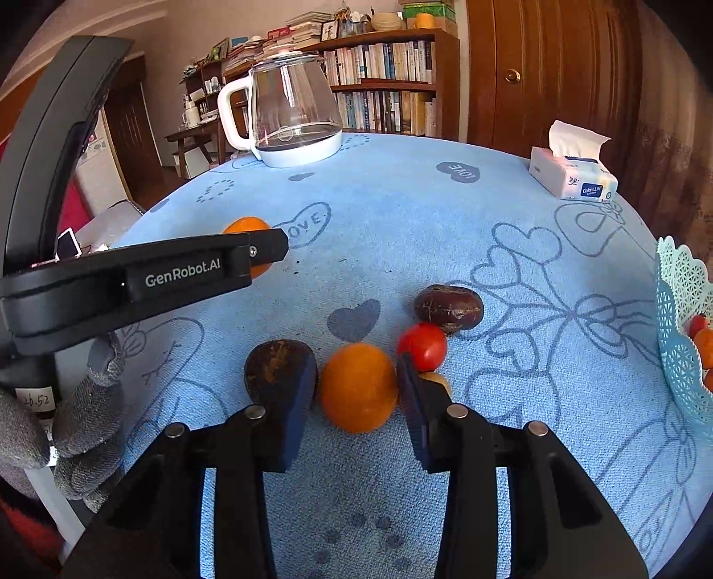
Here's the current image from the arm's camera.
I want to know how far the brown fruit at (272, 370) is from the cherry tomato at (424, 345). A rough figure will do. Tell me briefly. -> It's about 3 inches.
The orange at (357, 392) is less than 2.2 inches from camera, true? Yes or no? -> no
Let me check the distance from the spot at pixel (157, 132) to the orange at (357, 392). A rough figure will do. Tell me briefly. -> Best guess: 210 inches.
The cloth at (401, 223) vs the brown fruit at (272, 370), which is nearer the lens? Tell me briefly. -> the brown fruit
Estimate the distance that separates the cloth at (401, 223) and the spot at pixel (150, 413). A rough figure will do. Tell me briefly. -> About 10 inches.
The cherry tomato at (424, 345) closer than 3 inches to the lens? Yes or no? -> no
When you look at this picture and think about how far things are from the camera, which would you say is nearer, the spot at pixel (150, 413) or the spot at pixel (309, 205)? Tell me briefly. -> The spot at pixel (150, 413) is closer to the camera.
